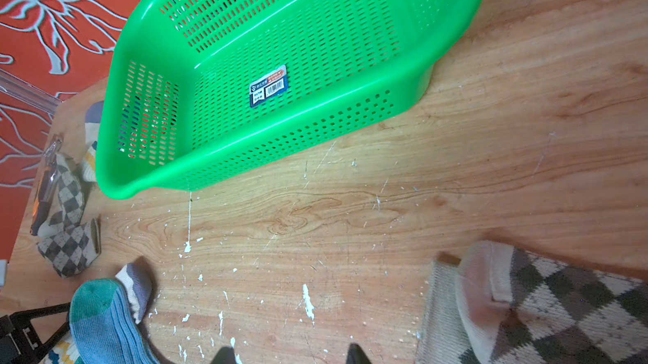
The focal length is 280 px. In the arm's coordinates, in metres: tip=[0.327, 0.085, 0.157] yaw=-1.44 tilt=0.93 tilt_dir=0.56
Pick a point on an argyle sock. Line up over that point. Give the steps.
Argyle sock: at (567, 325)
Spot straight below the gripper: (383, 336)
Gap right in the image ≈ 0.106 m
Gap up in the image ≈ 0.009 m
Image right, in the arm's axes = (cos(yaw), sin(yaw)) = (cos(-1.44), sin(-1.44)) = (0.130, -0.991)
Image up, in the arm's axes = (-sin(yaw), cos(yaw)) = (0.991, 0.130)
Move = gap right · image right + gap up · image up = 0.106 · (0.130, -0.991) + 0.009 · (0.991, 0.130) = (0.023, -0.104) m
Target = tip + move = (0.327, 0.085) + (0.023, -0.104) = (0.350, -0.019) m
Distance to move = √(0.023² + (-0.104)²) = 0.107 m
Lined up before moving (within 0.02 m)? 0.107 ≥ 0.02, so no
